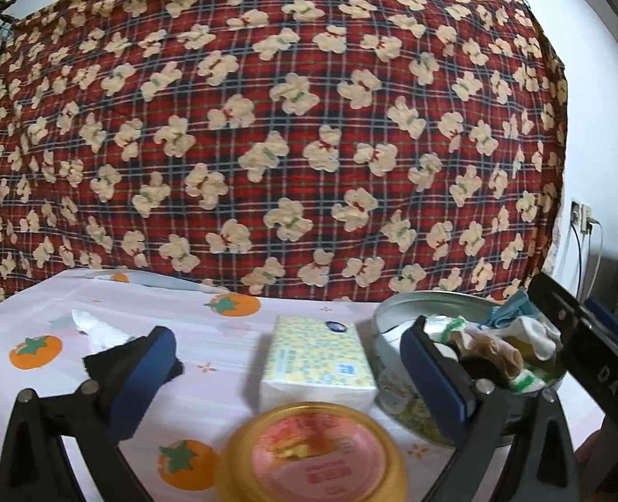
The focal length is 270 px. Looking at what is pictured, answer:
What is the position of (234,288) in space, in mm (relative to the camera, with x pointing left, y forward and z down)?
(134, 475, 68)

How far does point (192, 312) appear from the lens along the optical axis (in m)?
0.388

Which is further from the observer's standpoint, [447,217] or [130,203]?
[447,217]

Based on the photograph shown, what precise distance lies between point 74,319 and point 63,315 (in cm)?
8.1

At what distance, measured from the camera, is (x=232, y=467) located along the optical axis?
0.370 ft

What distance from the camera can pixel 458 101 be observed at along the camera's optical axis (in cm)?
40.4

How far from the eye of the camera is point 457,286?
523mm

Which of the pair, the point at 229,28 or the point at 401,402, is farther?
the point at 229,28

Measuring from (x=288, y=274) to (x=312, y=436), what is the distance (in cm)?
34.3

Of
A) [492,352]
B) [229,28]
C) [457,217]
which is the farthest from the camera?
[457,217]

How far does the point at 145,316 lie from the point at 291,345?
252 millimetres

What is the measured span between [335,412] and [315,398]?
0.032 metres

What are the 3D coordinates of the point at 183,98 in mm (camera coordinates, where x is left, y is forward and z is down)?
(202, 360, -253)

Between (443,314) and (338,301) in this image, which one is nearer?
(443,314)

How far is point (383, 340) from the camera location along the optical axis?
0.241 m

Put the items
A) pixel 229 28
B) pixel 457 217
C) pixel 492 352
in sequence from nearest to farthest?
pixel 492 352 < pixel 229 28 < pixel 457 217

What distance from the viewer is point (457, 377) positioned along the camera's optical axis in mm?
73

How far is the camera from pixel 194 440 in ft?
0.536

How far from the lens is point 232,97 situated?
0.370 metres

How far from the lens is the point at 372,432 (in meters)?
0.142

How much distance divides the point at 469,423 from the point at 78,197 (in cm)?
62.1

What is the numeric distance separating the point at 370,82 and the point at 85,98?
21.54 inches

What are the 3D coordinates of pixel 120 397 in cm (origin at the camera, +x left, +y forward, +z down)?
(5.6, 5.8, 4.4)
